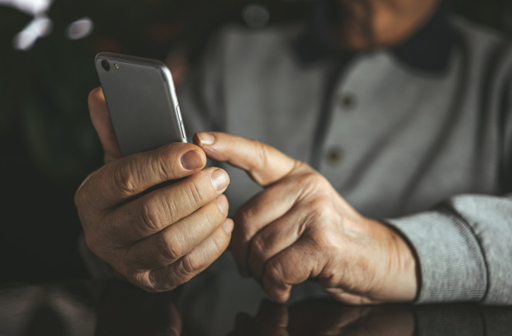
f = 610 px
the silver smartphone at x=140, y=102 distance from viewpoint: 42.9cm.
